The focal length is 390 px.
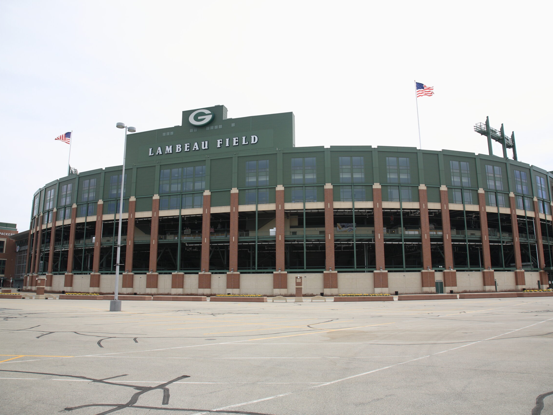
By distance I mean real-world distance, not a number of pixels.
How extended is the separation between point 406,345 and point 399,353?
1601 mm

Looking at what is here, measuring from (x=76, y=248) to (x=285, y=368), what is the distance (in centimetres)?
6988

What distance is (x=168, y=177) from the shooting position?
64084mm

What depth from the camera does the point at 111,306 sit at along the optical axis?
2902cm

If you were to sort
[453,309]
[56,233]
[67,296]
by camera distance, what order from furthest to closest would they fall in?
[56,233]
[67,296]
[453,309]

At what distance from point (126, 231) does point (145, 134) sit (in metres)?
18.0

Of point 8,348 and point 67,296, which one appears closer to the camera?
point 8,348

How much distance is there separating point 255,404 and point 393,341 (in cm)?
832

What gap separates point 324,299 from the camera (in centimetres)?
4543

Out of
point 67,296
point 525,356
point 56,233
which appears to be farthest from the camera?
point 56,233

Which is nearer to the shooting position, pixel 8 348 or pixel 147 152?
pixel 8 348

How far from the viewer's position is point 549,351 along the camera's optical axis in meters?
11.6

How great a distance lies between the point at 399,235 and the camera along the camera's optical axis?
56822 mm

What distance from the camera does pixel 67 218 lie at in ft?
236

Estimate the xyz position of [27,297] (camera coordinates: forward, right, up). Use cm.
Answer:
(4970, -3135, -1135)

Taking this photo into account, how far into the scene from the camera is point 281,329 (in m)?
17.8

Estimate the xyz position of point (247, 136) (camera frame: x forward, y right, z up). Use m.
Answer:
(65.50, -4.85, 11.86)

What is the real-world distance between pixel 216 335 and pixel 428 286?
152ft

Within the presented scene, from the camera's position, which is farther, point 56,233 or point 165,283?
point 56,233

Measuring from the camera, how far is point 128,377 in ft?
28.4

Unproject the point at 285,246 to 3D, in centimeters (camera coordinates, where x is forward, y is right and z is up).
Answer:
(6406, 152, -637)

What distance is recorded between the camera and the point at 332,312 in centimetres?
2736

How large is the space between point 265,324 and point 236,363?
9.91 m
